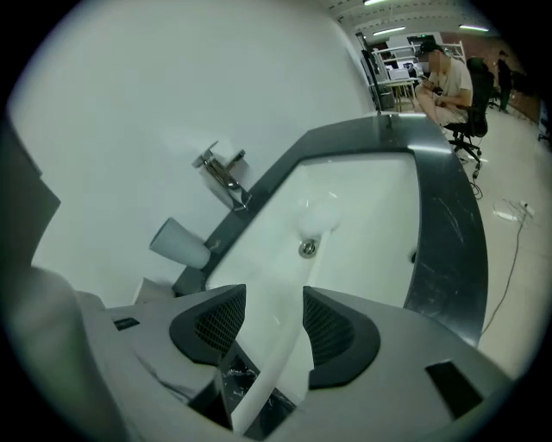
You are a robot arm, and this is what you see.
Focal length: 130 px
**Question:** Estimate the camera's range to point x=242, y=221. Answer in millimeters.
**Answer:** 339 millimeters

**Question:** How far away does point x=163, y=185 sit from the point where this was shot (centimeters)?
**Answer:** 26.6 centimeters

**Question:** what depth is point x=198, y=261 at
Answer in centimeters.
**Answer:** 28.2 centimeters

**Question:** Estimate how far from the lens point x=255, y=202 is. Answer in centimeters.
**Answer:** 36.8 centimeters

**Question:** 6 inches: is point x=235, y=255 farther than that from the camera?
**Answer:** yes

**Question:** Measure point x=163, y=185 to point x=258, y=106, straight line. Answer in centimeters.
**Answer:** 42.2 centimeters

